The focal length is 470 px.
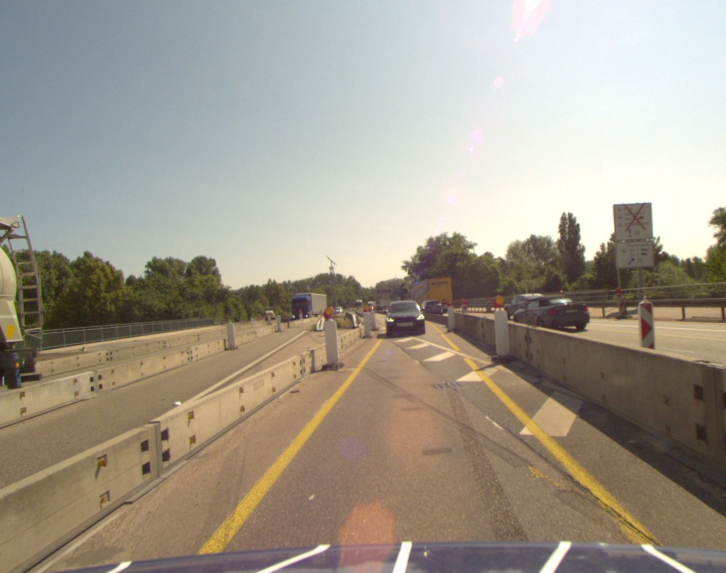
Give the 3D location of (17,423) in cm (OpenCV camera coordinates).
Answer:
(-546, 221, 802)

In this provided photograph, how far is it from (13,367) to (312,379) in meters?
5.86

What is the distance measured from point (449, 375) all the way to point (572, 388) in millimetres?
4031

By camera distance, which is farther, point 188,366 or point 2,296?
point 188,366

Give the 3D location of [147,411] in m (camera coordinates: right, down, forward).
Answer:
(-3.75, 2.24, 8.66)

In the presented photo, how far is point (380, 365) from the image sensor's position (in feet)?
41.4

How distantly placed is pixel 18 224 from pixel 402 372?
8.77 m

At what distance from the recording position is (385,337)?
2296 centimetres

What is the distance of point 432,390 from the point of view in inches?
353

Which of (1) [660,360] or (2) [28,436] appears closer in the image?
(2) [28,436]

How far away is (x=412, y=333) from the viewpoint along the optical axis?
2399cm

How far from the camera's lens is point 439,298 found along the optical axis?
2007 inches

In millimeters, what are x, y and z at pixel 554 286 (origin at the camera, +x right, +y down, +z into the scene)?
(28912, 114, 66946)

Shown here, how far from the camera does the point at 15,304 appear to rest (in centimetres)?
1011

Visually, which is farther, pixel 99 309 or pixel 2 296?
pixel 99 309

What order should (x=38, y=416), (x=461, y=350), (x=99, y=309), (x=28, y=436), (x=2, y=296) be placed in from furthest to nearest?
(x=99, y=309)
(x=461, y=350)
(x=2, y=296)
(x=38, y=416)
(x=28, y=436)

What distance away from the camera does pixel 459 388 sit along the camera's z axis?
29.4 feet

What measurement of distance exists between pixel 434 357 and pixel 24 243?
10453 millimetres

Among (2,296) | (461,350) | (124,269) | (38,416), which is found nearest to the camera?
(38,416)

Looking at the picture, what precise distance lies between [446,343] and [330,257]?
29076mm

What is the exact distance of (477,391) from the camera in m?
8.57

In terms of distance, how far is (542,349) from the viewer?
27.0ft

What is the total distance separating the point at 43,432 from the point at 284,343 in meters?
15.7
